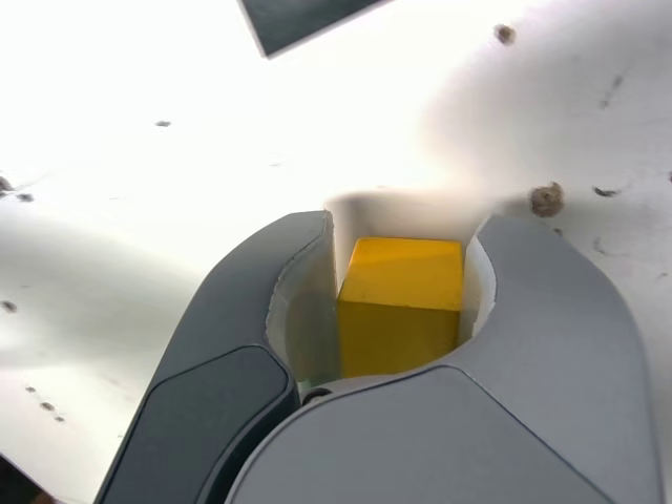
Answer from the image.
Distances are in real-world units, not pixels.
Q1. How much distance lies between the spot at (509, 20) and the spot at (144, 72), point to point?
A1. Roughly 128 mm.

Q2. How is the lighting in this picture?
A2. Very bright, with overexposed white areas.

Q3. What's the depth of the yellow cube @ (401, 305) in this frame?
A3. Roughly 124 mm.

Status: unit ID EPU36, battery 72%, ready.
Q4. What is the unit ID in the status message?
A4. The unit ID is EPU36.

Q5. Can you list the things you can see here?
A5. I can see a grey gripper, a yellow-orange block between its jaws, a marked white surface and part of a dark object at the top.

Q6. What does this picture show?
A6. It shows a grey gripper with a yellow-orange block between its jaws, over a white surface dotted with dark marks and scuffs.

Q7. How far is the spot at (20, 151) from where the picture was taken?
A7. Roughly 192 mm.

